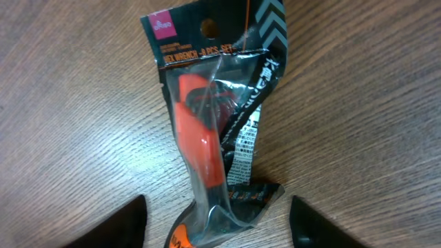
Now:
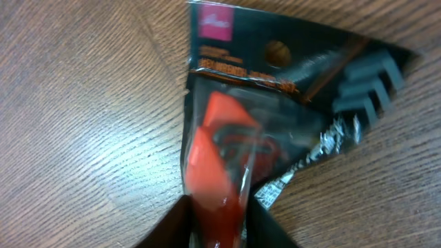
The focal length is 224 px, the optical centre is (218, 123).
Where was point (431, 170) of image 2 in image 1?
[394, 123]
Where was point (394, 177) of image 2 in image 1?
[366, 131]
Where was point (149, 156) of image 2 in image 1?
[162, 128]
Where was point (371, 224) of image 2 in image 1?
[349, 172]
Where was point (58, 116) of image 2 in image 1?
[81, 99]
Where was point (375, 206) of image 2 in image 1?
[352, 156]
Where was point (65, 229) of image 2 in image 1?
[89, 199]
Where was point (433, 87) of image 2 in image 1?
[393, 56]
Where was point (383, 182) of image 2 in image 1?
[357, 136]
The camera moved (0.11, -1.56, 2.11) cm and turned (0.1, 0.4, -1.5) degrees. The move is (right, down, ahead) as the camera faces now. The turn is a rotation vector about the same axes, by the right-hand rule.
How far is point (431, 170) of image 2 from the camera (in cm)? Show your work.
Match in image 1: (394, 123)
Lens distortion: small
Corrected for the turn = (394, 123) rotated by (-0.1, -0.4, 1.5) degrees = (391, 128)
Parallax in y = 128 - 170 = -42 px
Pixels from centre = 128 - 123 = 5 px
Depth = (focal length · move down - pixels from centre · move ahead) / parallax = (224 · (-1.56) - 5 · 2.11) / (-42) = (-349.44 - 10.55) / (-42) = -359.99 / (-42) = 8.6 cm
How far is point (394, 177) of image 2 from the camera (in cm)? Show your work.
Match in image 1: (366, 131)
Lens distortion: small
Corrected for the turn = (366, 131) rotated by (-0.1, -0.4, 1.5) degrees = (364, 135)
Parallax in y = 135 - 177 = -42 px
Pixels from centre = 135 - 123 = 12 px
Depth = (focal length · move down - pixels from centre · move ahead) / parallax = (224 · (-1.56) - 12 · 2.11) / (-42) = (-349.44 - 25.32) / (-42) = -374.76 / (-42) = 8.9 cm
